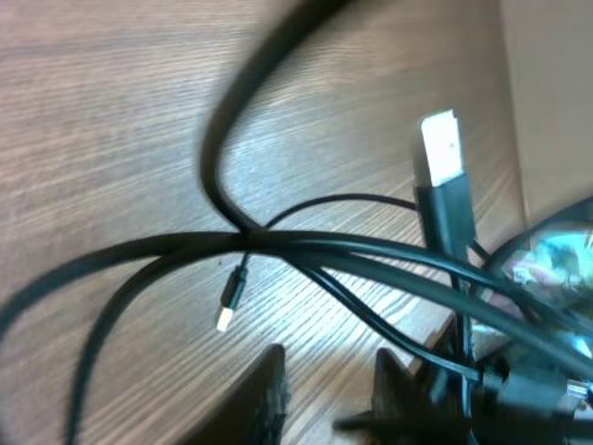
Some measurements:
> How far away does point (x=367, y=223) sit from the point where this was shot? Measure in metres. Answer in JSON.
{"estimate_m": 0.403}
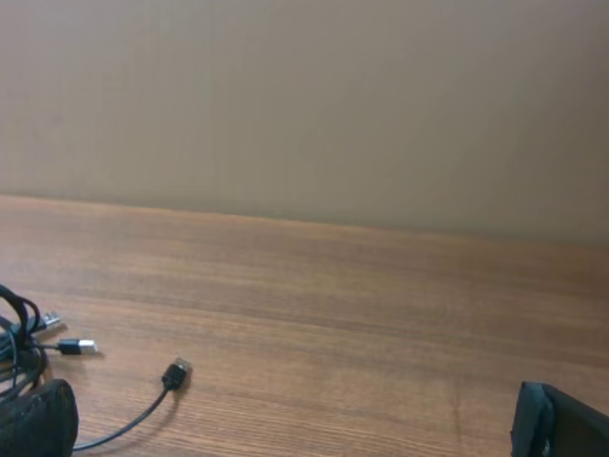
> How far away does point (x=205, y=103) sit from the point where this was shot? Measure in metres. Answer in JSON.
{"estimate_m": 0.613}
